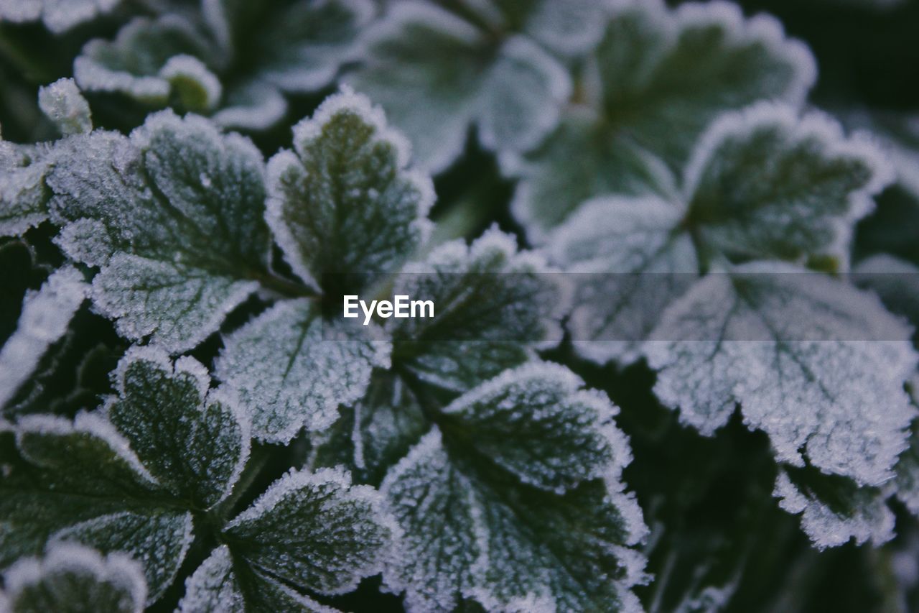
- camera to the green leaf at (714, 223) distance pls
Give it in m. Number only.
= 0.183
